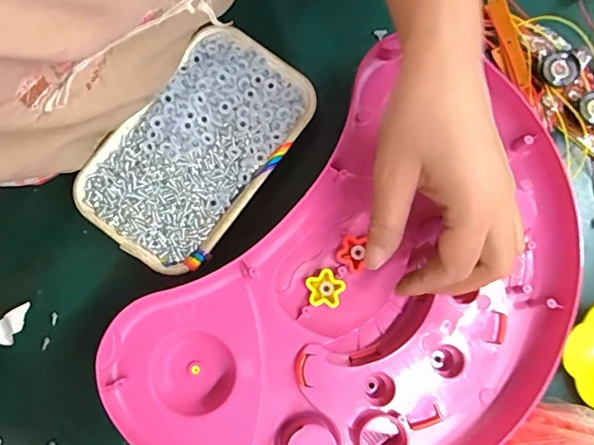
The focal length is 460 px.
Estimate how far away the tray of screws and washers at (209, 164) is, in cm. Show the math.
Opposite edges: (269, 50), (118, 245)
Actual size ≈ 18.2 cm
Apparent size = √((269 - 118)² + (245 - 50)²) = 247 px
Distance = focal length · actual size / apparent size = 460 · 18.2 / 247 = 33.9 cm
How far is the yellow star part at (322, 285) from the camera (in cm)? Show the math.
Opposite edges: (305, 285), (346, 285)
Actual size ≈ 2.8 cm
Apparent size = 346 - 305 = 41 px
Distance = focal length · actual size / apparent size = 460 · 2.8 / 41 = 31.4 cm
